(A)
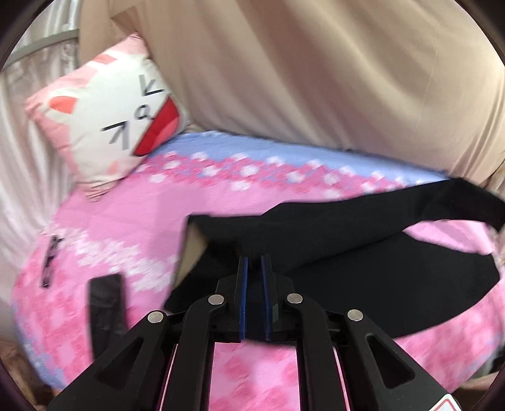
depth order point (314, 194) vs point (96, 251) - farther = Point (314, 194).
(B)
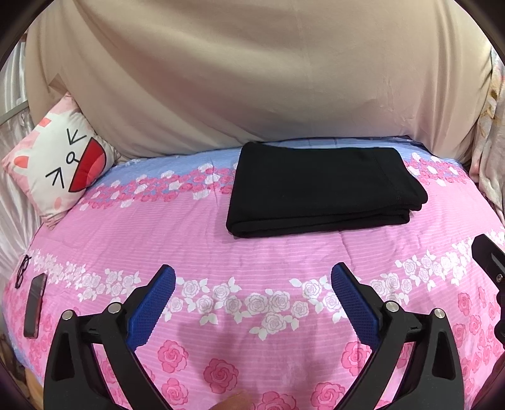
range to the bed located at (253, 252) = 256 mm.
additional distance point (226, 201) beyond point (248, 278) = 121 mm.
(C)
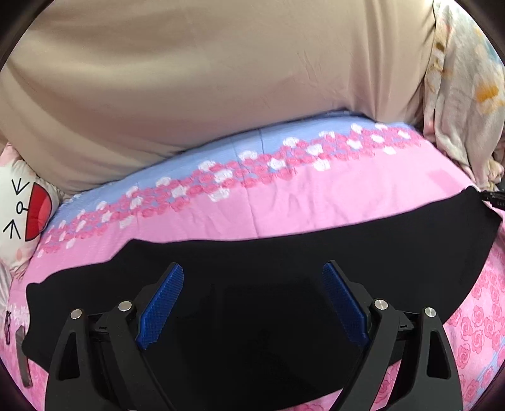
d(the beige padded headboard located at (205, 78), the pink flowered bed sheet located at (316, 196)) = 278 mm.
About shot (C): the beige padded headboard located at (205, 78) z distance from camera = 282 mm.
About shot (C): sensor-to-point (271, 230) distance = 252 mm.
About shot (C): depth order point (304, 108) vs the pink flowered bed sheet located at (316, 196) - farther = Point (304, 108).
